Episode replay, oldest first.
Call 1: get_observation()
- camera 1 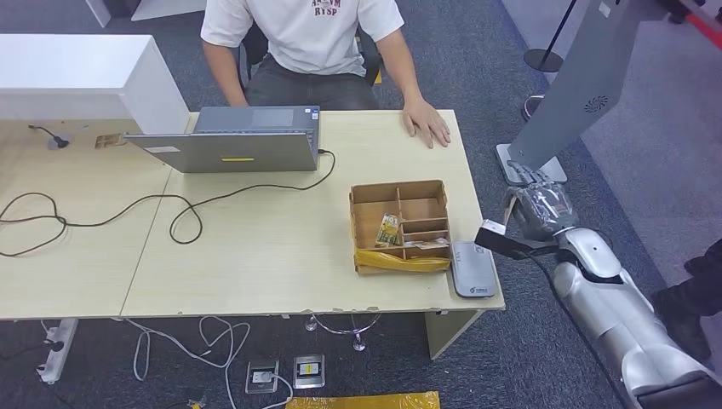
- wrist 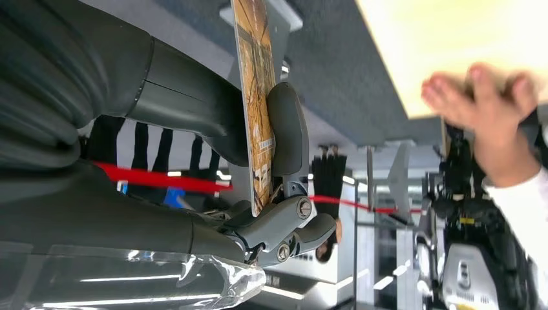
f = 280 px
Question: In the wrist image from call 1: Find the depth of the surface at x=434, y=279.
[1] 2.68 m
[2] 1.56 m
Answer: 2

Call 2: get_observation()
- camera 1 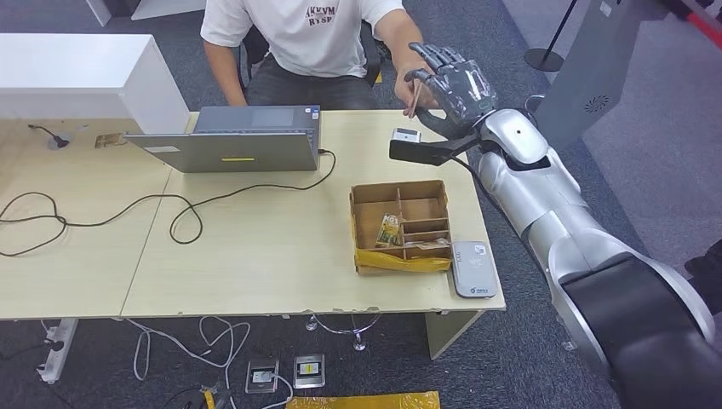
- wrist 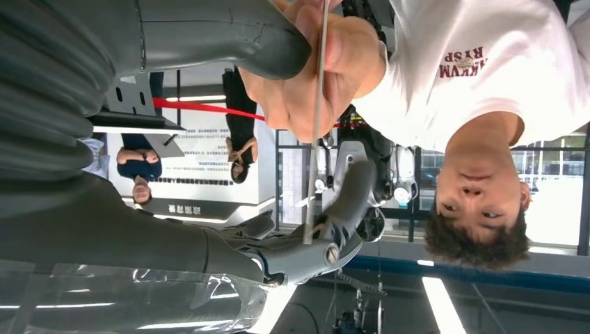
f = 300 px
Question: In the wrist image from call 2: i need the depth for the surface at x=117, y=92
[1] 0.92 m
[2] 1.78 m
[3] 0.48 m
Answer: 1

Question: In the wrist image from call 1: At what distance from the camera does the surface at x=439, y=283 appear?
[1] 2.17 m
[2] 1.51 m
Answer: 2

